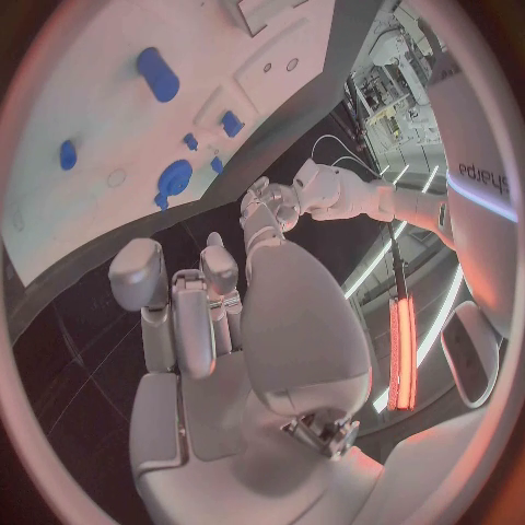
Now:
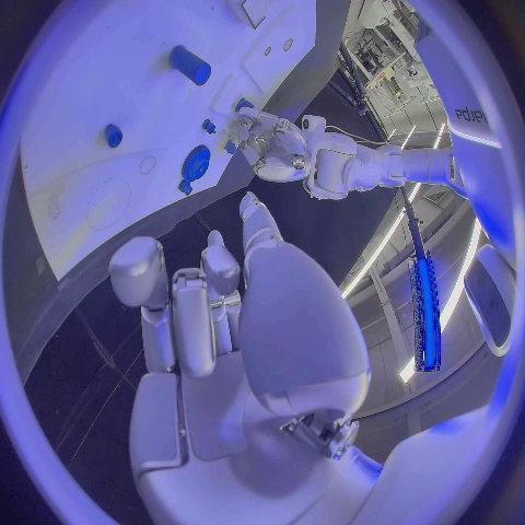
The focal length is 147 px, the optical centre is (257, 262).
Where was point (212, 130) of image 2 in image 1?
[194, 146]
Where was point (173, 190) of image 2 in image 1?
[147, 203]
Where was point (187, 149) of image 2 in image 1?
[164, 163]
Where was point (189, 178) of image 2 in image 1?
[167, 192]
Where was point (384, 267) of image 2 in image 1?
[365, 296]
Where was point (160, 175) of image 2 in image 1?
[132, 188]
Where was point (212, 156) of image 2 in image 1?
[194, 172]
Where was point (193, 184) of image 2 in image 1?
[170, 198]
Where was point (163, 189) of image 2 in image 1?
[136, 202]
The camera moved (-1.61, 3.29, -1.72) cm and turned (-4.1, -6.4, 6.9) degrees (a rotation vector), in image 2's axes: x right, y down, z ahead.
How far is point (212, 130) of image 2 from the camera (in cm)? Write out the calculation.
Same point in image 1: (194, 146)
Lens distortion: too large to triangulate
Estimated depth ≈ 18.1 cm
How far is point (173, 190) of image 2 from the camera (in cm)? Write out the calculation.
Same point in image 1: (147, 203)
Lens distortion: too large to triangulate
Estimated depth ≈ 23.3 cm
